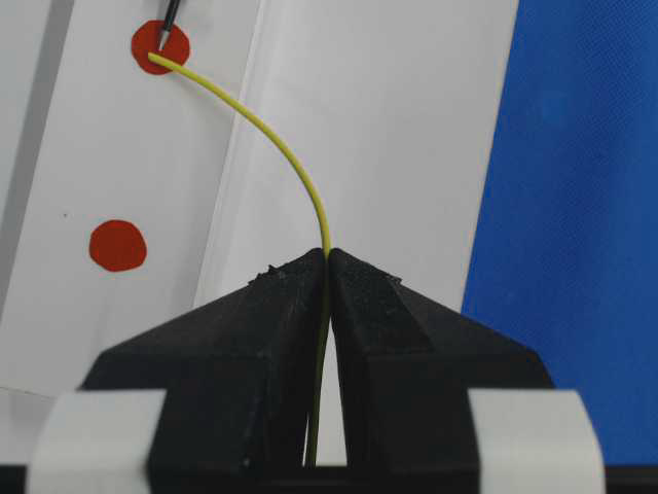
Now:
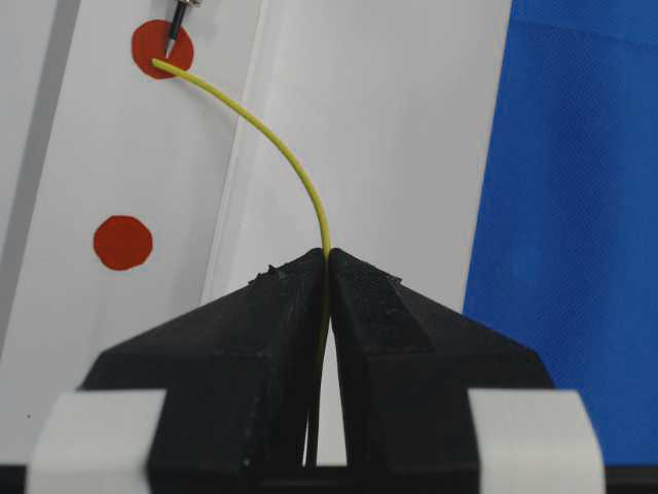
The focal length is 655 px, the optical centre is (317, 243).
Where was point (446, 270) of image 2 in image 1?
[470, 108]
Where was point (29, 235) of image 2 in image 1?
[68, 39]
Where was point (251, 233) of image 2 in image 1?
[281, 61]
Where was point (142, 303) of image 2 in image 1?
[177, 109]
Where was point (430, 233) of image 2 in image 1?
[455, 70]
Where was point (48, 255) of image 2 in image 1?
[87, 59]
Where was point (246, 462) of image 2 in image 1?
on the gripper
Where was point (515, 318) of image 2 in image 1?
[536, 158]
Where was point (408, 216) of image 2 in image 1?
[434, 53]
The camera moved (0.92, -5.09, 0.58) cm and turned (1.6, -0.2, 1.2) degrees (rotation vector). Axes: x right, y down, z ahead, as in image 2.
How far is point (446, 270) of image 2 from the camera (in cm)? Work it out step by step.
In image 1: (470, 108)
Lens distortion: small
Without the rotation = (470, 108) rotated by (-1.6, 0.2, -1.2) degrees = (469, 124)
Disparity in y = 124 - 270 = -146 px
Pixels from centre = 124 - 243 = -119 px
Depth = (focal length × move down - pixels from centre × move ahead) / disparity = (655 × (-5.09) - (-119) × 0.58) / (-146) = (-3333.95 - (-69.02)) / (-146) = -3264.93 / (-146) = 22.4 cm
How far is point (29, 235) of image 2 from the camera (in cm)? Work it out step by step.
In image 1: (68, 39)
Lens distortion: small
Without the rotation = (68, 39) rotated by (-1.6, 0.2, -1.2) degrees = (69, 64)
Disparity in y = 64 - 235 = -171 px
Pixels from centre = 64 - 243 = -179 px
Depth = (focal length × move down - pixels from centre × move ahead) / disparity = (655 × (-5.09) - (-179) × 0.58) / (-171) = (-3333.95 - (-103.82)) / (-171) = -3230.13 / (-171) = 18.9 cm
